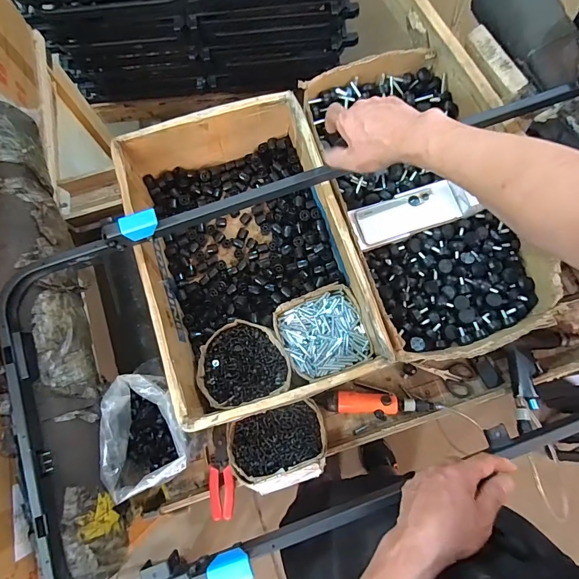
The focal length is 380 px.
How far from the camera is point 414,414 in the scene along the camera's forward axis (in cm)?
76.2

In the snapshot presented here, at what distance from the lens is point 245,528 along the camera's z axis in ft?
4.246

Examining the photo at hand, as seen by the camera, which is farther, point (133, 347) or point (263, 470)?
point (133, 347)

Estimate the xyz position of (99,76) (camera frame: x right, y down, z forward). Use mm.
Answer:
(-709, -798, 1422)

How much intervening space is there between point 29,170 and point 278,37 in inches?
39.35

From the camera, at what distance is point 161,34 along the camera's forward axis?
47.90 inches

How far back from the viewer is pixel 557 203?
0.332 metres

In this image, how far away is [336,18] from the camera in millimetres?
1224

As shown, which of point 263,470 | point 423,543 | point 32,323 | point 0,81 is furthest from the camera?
point 0,81

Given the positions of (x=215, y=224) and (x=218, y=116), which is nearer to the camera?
(x=218, y=116)

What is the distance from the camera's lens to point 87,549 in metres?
0.533

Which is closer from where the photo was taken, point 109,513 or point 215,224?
point 109,513

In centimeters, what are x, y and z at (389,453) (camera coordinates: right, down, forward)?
(34.5, 56.1, 130.5)

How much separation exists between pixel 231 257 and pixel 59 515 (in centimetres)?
50.8

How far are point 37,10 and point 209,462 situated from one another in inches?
55.88

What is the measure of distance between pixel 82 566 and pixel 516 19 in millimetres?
1178

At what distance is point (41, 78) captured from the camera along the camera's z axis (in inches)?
36.62

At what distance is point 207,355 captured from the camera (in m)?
0.693

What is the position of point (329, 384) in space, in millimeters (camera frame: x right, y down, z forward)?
(61, 146, 582)

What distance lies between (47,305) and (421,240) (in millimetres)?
667

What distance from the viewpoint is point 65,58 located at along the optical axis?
4.331 ft

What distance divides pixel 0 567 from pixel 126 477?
18.5cm

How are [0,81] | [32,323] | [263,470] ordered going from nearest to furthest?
[32,323] → [263,470] → [0,81]
